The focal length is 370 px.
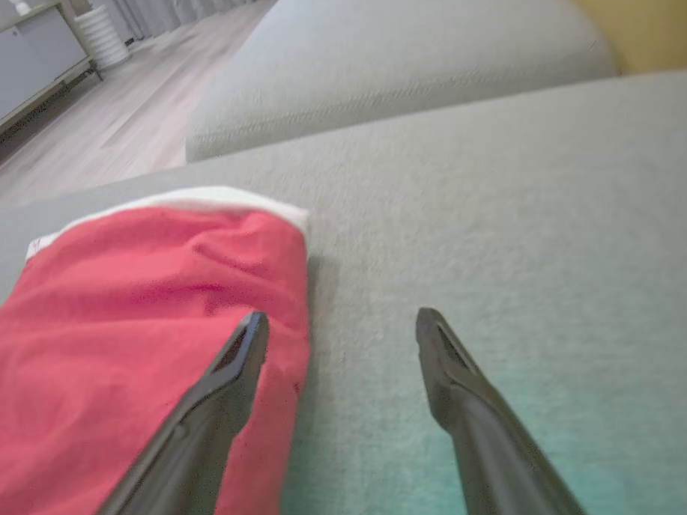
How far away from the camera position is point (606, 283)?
0.479 ft

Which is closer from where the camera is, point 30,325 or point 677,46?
point 30,325

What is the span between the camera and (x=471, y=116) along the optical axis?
0.276 metres

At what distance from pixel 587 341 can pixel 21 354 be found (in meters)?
0.196

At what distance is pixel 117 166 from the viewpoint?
1422mm

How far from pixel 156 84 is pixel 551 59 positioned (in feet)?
7.406

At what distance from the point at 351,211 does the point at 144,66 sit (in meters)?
2.997

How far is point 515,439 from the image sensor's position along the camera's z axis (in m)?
0.064

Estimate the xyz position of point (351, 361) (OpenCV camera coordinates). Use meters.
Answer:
(0.003, 0.041, 0.144)

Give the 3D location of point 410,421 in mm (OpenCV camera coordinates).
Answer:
(23, 57, 124)

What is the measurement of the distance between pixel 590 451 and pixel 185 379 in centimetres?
12.6

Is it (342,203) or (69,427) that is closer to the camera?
(69,427)

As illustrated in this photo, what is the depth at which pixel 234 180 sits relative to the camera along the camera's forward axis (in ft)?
0.931

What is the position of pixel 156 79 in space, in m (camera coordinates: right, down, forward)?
(-1.098, -1.041, 2.211)

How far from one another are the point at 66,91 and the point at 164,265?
343.1 cm

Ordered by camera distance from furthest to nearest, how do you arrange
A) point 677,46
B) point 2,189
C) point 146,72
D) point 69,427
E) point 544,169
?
point 146,72 > point 2,189 > point 677,46 > point 544,169 > point 69,427

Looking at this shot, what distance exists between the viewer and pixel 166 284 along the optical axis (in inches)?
5.27

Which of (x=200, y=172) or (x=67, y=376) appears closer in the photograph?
(x=67, y=376)

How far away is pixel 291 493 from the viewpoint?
0.379 feet

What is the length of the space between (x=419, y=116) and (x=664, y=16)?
0.287 metres

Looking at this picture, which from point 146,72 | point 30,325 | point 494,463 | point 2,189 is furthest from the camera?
point 146,72

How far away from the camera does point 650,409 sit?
11.1cm

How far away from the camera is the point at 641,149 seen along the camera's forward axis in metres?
0.203
